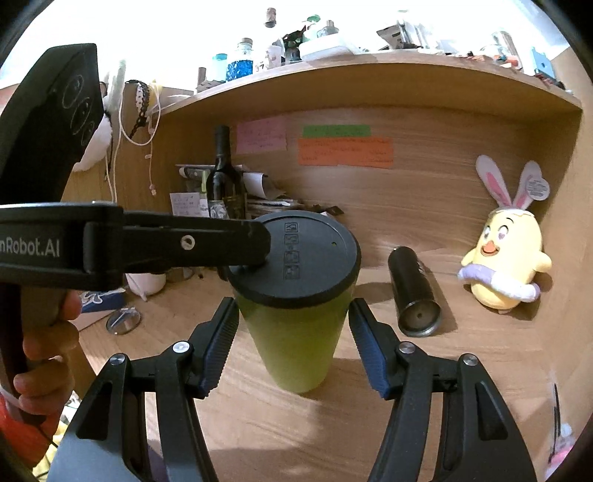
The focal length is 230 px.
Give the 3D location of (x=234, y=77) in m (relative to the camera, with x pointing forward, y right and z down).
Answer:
(0.299, -0.098, -0.283)

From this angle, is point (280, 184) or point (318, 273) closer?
point (318, 273)

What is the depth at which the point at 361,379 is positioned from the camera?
0.214m

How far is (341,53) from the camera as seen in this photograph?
19.1 centimetres

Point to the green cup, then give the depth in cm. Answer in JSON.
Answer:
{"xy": [296, 345], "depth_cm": 10.5}

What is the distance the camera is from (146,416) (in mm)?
150

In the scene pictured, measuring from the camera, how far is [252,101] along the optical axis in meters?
0.355

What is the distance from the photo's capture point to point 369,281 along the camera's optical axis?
421 millimetres

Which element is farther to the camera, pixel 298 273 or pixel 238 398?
pixel 238 398

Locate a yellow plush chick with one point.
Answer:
(506, 267)

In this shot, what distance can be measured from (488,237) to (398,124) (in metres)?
0.273

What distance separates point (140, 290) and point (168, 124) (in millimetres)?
374

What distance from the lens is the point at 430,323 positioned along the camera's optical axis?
0.259 metres

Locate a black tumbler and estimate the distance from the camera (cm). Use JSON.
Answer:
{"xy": [413, 292], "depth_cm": 27.2}

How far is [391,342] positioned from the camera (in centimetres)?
7.8

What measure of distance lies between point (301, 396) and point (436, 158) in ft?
1.496

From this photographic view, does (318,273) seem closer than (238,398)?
Yes

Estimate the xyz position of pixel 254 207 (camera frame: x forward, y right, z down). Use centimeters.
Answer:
(44.3, -7.6, -7.6)

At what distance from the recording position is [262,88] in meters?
0.290

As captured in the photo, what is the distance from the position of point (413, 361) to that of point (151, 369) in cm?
9.5
